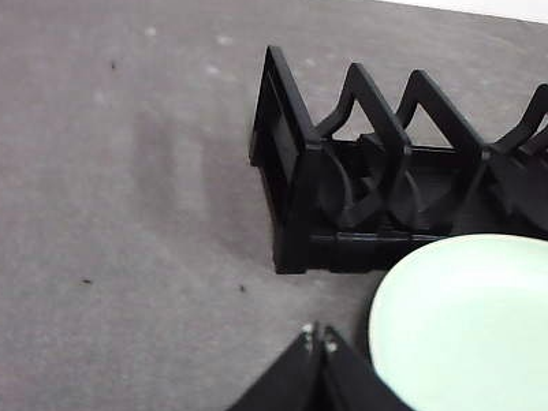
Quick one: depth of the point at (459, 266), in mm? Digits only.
330
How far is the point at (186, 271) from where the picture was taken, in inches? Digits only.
12.3
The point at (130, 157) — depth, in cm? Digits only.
38.6
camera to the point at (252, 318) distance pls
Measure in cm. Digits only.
29.4
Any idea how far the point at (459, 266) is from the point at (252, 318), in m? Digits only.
0.119
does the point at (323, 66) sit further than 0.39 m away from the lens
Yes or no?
yes
